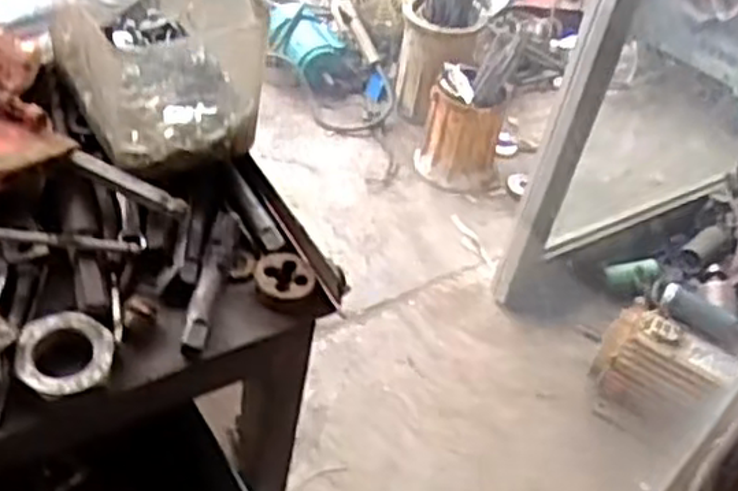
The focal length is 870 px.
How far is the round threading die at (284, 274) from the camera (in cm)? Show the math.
Edge pixels: (253, 276), (316, 276)
Real size ≈ 3.0 cm
Size in the image = 316 − 253 = 63 px
Depth = focal length × real size ÷ size in the image = 870 × 3.0 ÷ 63 = 41.4 cm
